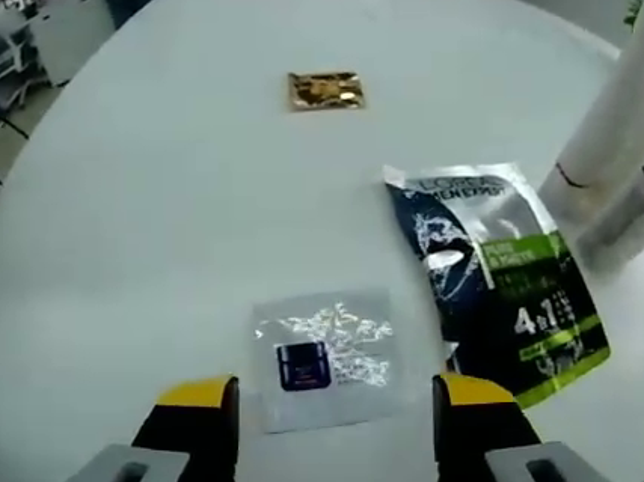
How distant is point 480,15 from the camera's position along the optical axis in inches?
18.26

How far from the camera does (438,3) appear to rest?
1.546 ft

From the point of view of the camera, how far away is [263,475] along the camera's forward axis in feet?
0.361

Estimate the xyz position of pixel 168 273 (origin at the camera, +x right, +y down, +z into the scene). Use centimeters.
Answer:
(-8.4, 1.8, 16.0)

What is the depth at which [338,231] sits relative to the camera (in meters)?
0.177

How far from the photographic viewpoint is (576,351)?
0.135 metres

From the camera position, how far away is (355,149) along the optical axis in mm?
212

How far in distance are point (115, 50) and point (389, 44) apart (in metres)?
0.402

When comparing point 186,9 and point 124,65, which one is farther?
point 186,9

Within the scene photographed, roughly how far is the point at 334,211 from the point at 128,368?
0.470 ft

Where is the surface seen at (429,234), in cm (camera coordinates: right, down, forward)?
(6.0, -0.4, 17.2)

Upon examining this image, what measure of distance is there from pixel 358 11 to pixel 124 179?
0.412 m

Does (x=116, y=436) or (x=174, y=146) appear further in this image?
(x=174, y=146)

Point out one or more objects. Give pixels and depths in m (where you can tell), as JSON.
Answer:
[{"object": "round white table", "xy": [160, 173], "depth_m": 0.200}, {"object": "flat clear sachet", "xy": [323, 357]}, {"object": "dark green-labelled pouch", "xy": [495, 276], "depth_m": 0.158}, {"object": "small gold packet", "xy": [326, 91], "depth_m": 0.253}]

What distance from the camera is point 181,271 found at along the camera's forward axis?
16.1 cm

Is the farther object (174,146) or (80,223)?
(174,146)

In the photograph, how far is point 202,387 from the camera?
92mm

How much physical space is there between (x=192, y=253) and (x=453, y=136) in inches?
8.08
